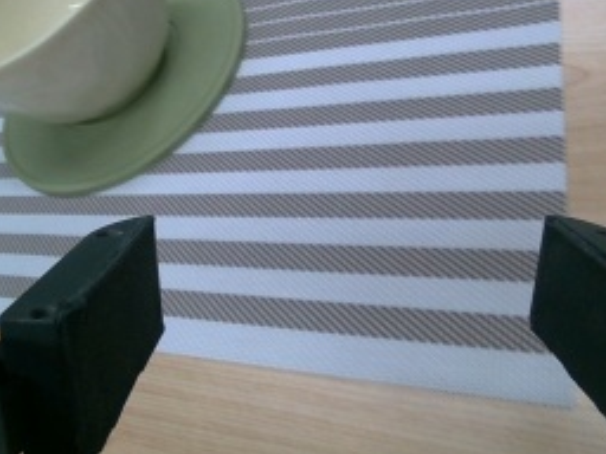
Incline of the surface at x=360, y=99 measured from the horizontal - 0 deg
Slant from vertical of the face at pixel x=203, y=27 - 90 deg
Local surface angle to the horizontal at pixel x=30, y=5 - 74 deg
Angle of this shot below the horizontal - 56 deg
